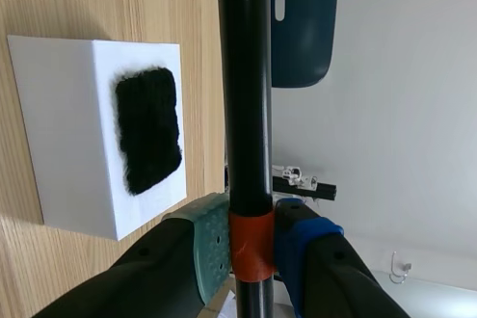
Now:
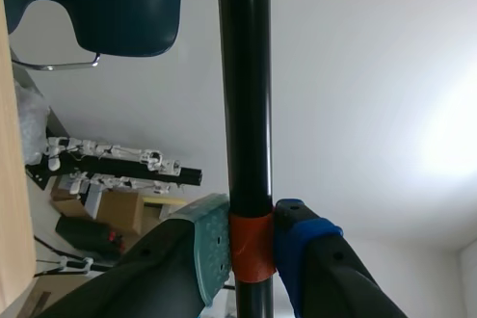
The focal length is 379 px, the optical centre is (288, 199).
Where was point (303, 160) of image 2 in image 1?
[438, 176]
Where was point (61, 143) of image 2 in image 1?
hidden
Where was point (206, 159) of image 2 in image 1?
[342, 176]
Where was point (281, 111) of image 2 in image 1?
[417, 127]
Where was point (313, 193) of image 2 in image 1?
[448, 209]
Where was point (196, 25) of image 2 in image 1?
[338, 54]
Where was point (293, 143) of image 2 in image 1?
[428, 158]
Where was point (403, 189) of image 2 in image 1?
out of view
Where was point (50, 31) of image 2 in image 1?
hidden
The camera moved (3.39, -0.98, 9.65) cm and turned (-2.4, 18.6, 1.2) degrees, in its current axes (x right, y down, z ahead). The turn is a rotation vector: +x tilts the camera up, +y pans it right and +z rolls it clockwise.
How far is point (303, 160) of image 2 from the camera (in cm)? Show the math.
Same point in image 1: (438, 176)
Lens distortion: small
Corrected for the turn = (438, 176) rotated by (2.4, -18.6, -1.2) degrees = (307, 160)
Shift in x = 307 - 303 = 4 px, too small to triangulate
Depth by eye ≈ 191.7 cm
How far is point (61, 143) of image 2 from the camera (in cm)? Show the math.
Same point in image 1: hidden, so can't triangulate
Depth by eye ≈ 175.1 cm
